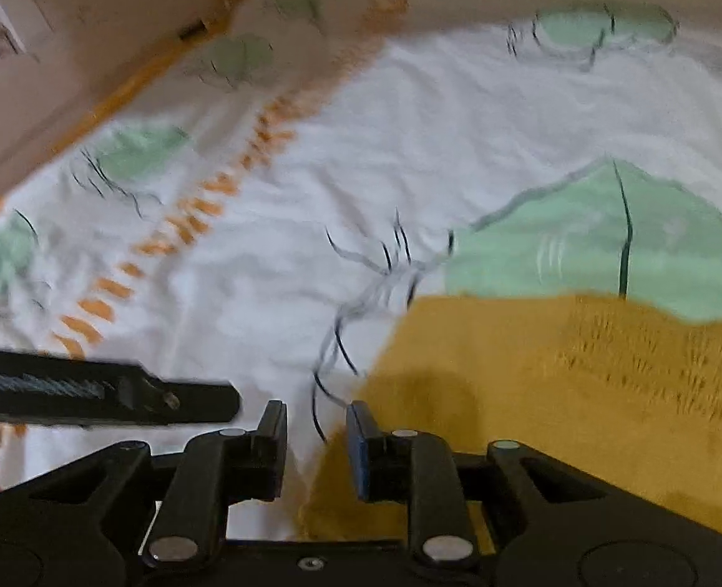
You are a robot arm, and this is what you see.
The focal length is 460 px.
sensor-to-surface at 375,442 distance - 10 cm
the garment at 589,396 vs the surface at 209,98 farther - the surface at 209,98
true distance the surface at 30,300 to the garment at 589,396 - 54 cm
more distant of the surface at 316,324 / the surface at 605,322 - the surface at 316,324
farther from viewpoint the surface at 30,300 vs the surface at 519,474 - the surface at 30,300
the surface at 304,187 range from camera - 44 cm
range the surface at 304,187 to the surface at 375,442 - 37 cm
